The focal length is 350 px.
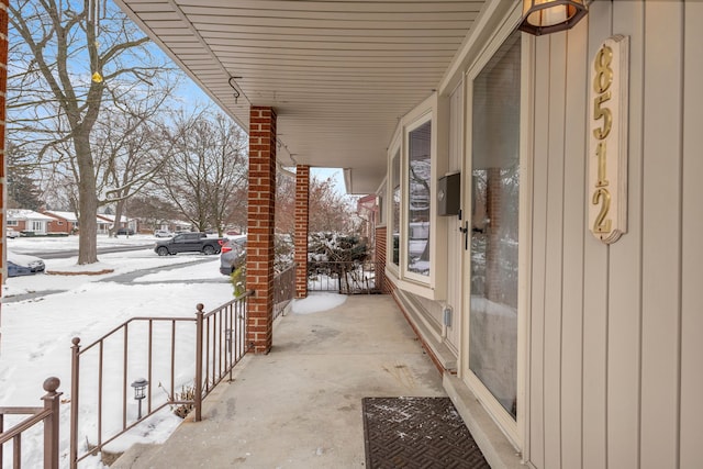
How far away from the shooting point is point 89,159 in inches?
465

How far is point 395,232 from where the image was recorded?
4.95m

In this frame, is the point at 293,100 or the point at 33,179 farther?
the point at 33,179

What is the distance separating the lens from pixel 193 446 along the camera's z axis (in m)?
2.09

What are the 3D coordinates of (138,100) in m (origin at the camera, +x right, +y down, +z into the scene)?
(-5.99, -3.78, 10.00)

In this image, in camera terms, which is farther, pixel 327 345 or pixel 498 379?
pixel 327 345

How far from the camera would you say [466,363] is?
2.54 meters

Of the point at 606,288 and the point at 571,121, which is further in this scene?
the point at 571,121

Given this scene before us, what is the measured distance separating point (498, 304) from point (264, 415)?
5.62 feet

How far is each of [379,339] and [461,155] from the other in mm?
2385

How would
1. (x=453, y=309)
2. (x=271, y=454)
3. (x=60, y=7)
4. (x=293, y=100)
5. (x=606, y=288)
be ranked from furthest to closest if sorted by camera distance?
(x=60, y=7) > (x=293, y=100) > (x=453, y=309) > (x=271, y=454) > (x=606, y=288)

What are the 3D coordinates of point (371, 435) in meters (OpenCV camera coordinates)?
(0.12, 1.23, 2.18)

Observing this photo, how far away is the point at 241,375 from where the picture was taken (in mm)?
3104

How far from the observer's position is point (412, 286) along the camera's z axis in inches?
141

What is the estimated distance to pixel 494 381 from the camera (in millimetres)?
2111

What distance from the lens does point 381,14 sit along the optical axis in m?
2.15

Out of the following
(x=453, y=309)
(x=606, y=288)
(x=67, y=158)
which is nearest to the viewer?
(x=606, y=288)

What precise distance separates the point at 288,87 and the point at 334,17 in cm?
114

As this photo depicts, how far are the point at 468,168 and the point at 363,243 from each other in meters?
6.86

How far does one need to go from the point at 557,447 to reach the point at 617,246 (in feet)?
2.91

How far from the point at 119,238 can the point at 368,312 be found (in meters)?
36.8

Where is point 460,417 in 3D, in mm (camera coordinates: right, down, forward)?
(721, 1210, 2340)

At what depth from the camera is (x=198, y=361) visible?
252 cm
